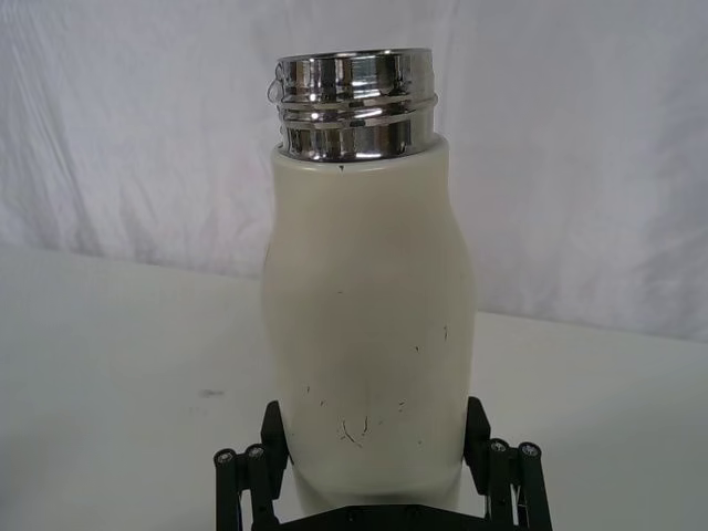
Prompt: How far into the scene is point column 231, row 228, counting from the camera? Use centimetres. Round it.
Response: 55 centimetres

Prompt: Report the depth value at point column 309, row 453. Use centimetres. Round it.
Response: 15 centimetres

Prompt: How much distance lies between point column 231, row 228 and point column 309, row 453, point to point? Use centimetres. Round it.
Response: 44 centimetres

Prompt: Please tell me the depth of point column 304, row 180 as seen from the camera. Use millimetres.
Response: 109 millimetres

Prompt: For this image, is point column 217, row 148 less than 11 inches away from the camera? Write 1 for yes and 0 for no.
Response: 0

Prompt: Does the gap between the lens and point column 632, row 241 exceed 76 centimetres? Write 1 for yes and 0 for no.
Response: 0

